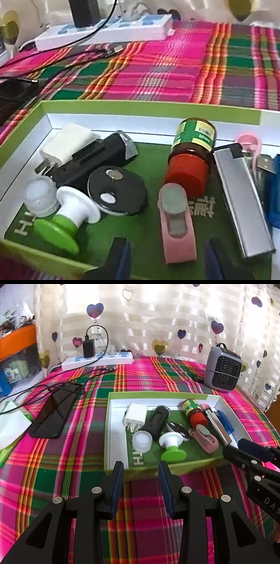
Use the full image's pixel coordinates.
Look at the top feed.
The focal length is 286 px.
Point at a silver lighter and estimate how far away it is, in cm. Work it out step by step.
Location: (241, 201)
Edge pixels: (227, 206), (259, 197)
Apparent span = √((259 − 227)² + (206 − 197)²) = 33 px
Physical span ≈ 2.1 cm
Depth = focal length × physical span / apparent span = 286 × 2.1 / 33 = 18.2 cm
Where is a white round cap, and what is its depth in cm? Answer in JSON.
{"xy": [41, 195], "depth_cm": 18.9}
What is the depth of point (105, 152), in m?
0.209
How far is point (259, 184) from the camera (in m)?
0.181
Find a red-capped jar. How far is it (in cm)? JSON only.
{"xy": [191, 155], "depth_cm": 18.6}
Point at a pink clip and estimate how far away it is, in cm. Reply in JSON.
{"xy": [177, 227], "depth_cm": 15.9}
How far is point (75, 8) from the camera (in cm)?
42.3
